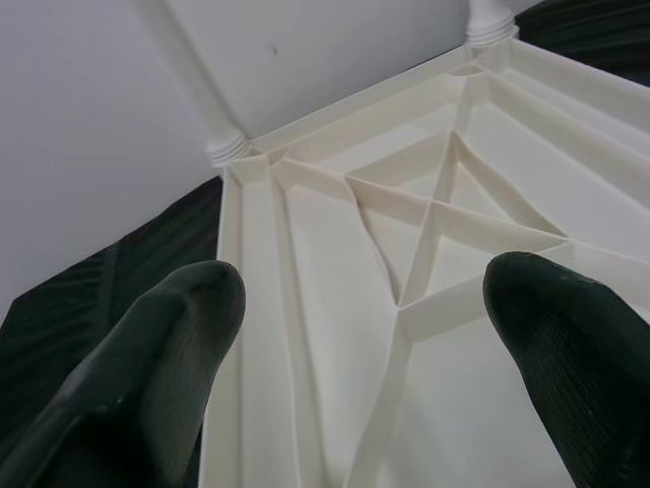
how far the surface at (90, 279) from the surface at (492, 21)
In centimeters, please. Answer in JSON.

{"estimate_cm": 53.1}

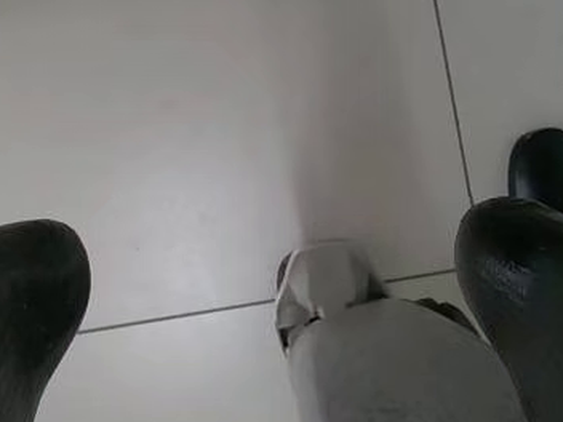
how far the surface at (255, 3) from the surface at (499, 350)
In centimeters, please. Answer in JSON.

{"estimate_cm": 56.7}

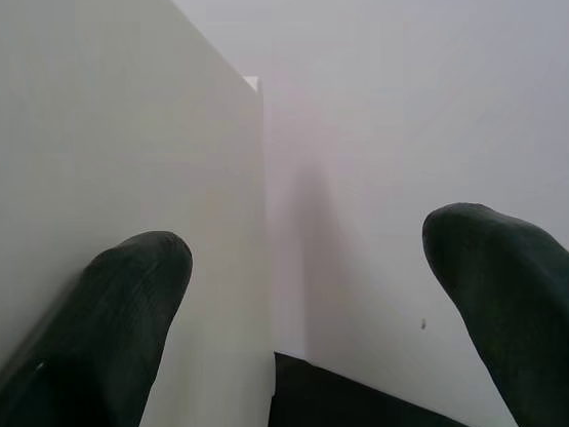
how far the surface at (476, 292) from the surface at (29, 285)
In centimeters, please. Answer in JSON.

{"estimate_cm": 8.2}

